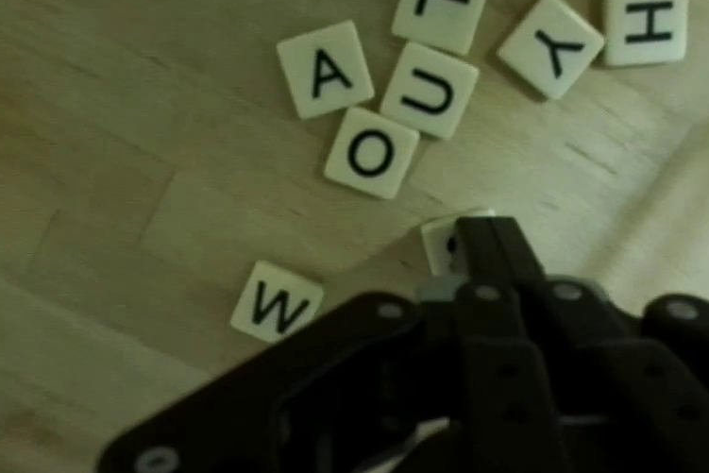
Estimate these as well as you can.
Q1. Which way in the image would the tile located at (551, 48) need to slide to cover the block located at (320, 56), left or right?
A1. Left.

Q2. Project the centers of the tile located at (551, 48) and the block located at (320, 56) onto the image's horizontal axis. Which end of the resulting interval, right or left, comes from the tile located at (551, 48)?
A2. Right.

